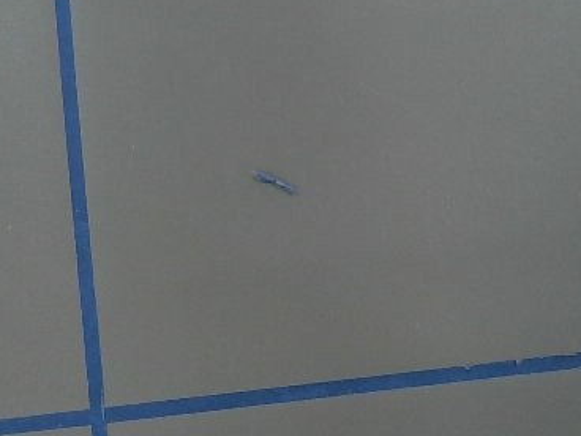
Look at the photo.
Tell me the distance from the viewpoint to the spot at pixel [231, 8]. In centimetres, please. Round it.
49 centimetres

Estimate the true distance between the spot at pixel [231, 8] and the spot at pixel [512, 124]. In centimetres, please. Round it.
20 centimetres

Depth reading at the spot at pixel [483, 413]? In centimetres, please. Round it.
45 centimetres

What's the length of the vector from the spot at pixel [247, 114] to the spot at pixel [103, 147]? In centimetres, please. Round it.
10 centimetres

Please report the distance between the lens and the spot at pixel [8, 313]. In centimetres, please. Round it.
47 centimetres

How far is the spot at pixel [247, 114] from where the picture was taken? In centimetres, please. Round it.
48 centimetres

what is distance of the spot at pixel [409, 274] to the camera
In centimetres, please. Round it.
46 centimetres

